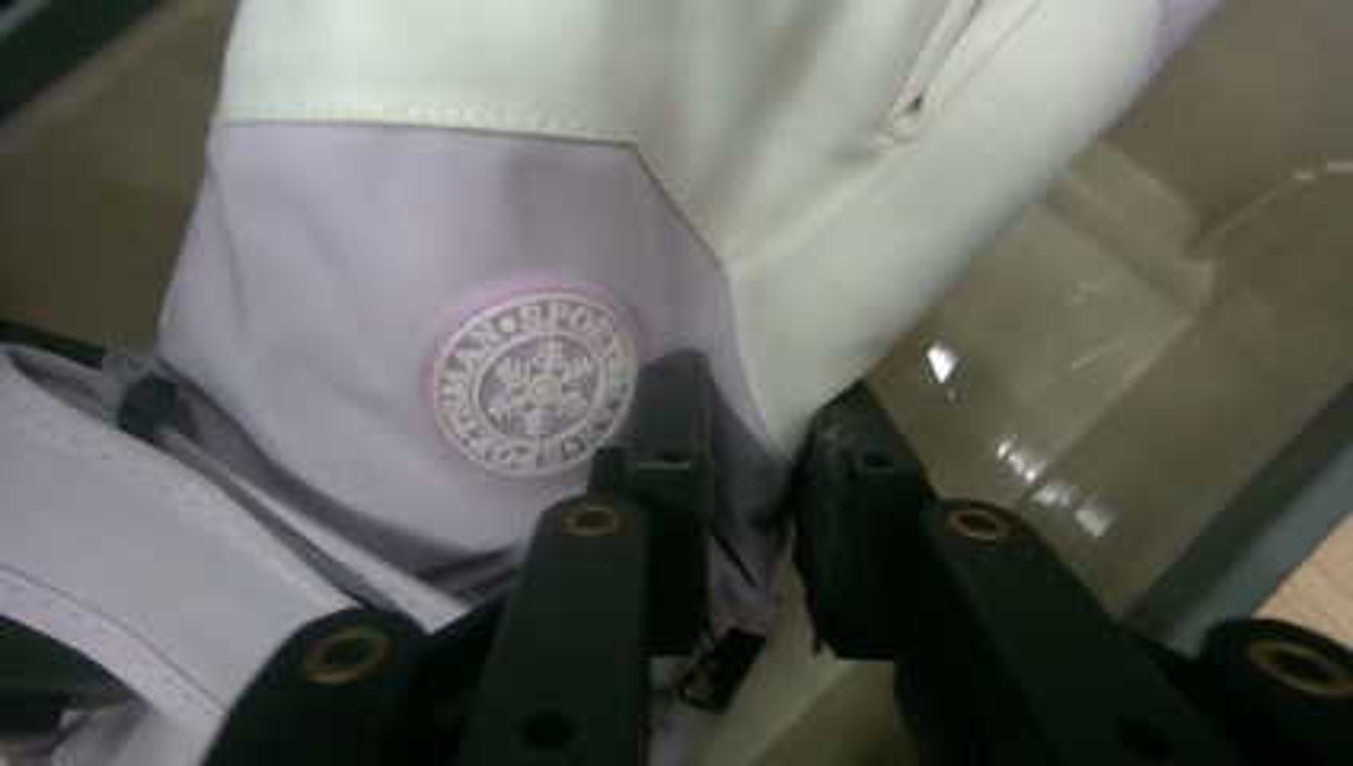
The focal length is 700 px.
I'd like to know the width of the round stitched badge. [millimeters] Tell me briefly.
About 24 millimetres.
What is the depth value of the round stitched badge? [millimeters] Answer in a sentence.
The camera is 85 millimetres from the round stitched badge.
